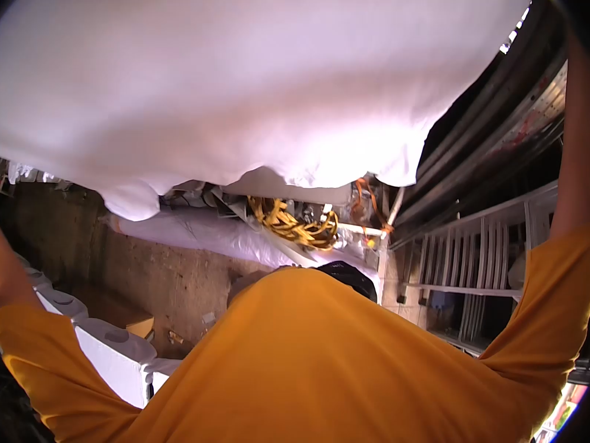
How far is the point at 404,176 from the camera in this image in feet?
1.426

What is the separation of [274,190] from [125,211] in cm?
41.3

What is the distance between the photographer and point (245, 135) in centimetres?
30.7

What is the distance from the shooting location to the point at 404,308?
1.499 meters

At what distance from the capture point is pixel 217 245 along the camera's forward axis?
1.258m

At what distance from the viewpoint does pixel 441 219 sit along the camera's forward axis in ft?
4.201

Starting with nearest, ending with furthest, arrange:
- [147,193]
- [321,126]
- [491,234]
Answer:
[321,126]
[147,193]
[491,234]

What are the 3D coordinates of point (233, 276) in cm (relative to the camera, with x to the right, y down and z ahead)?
(-39.7, 35.7, 140.0)

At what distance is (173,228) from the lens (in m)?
1.186

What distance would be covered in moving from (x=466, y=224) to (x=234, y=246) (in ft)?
4.633

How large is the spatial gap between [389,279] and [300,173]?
1.367 meters

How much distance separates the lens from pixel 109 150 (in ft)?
0.786

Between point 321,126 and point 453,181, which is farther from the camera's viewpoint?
point 453,181

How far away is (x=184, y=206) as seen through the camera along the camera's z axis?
49.26 inches

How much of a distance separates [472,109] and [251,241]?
127.1 centimetres

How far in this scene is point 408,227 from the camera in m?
1.526

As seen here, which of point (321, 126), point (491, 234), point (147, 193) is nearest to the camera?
point (321, 126)

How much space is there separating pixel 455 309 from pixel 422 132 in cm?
193.7

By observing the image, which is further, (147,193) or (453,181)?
(453,181)

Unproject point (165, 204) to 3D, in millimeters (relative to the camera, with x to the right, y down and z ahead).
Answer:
(-799, -105, 1238)

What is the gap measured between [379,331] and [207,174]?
42.1 centimetres

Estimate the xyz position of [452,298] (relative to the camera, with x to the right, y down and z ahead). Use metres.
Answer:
(1.386, 0.670, 1.550)
